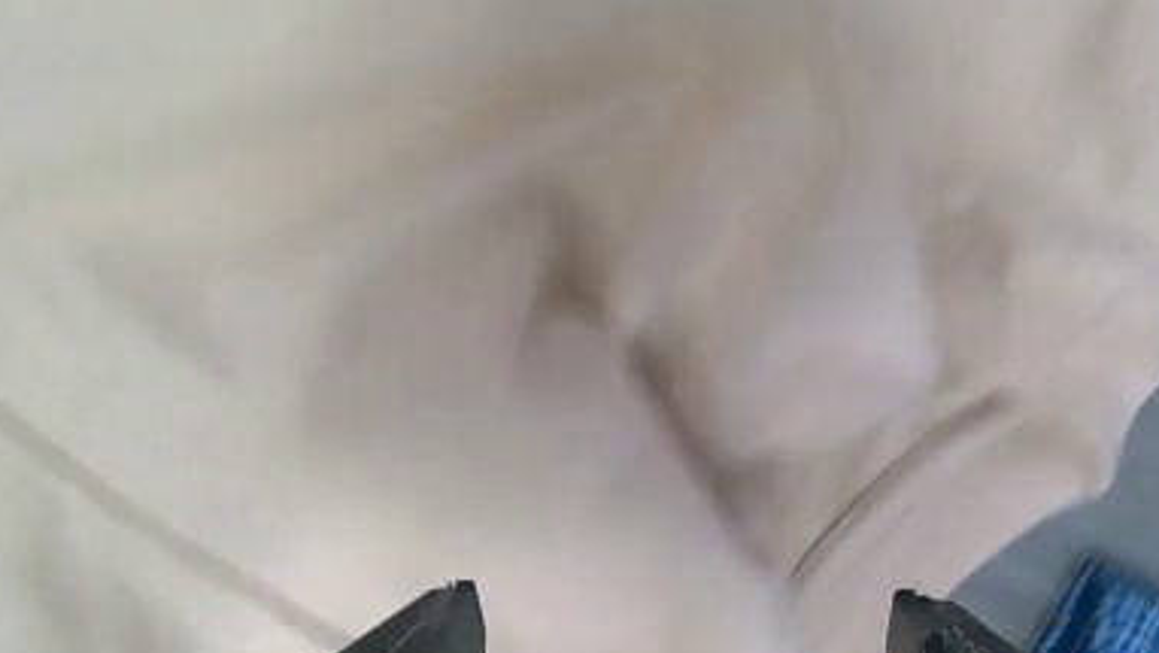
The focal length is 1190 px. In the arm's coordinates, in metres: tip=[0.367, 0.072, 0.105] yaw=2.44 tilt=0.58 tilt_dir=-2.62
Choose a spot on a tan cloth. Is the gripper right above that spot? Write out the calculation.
Tan cloth: pixel (623, 189)
Spot straight below the gripper: (597, 428)
Offset right in the picture ≈ 0.006 m
Offset up in the picture ≈ 0.046 m
Picture right, in the arm's axes = (cos(yaw), sin(yaw)) = (cos(2.44), sin(2.44)) = (-0.764, 0.645)
Picture up, in the arm's axes = (-sin(yaw), cos(yaw)) = (-0.645, -0.764)
Move = offset right · picture right + offset up · picture up = 0.006 · (-0.764, 0.645) + 0.046 · (-0.645, -0.764) = (-0.034, -0.031) m
Target = tip + move = (0.367, 0.072) + (-0.034, -0.031) = (0.333, 0.041) m
Length of the move = √((-0.034)² + (-0.031)²) = 0.046 m
Lined up (within 0.02 m)? 0.046 ≥ 0.02, so no
